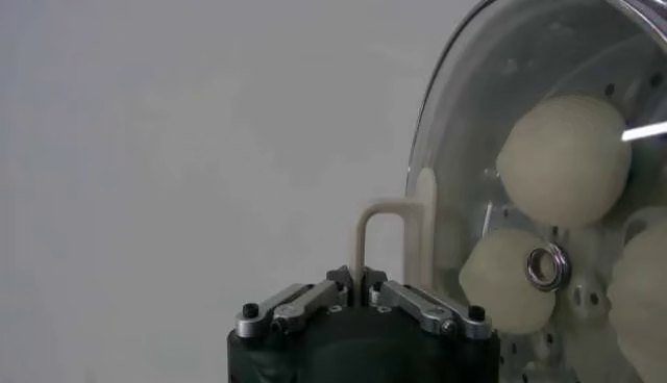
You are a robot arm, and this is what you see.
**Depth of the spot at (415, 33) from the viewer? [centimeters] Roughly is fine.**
Approx. 53 cm

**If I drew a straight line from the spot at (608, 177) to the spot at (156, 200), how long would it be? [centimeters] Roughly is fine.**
Approx. 51 cm

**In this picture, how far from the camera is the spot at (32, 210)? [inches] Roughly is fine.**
Approx. 19 in

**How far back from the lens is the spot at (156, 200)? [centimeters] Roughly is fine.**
Approx. 49 cm

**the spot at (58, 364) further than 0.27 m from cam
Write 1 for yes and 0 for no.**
1

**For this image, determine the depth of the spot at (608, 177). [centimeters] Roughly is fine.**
Approx. 17 cm

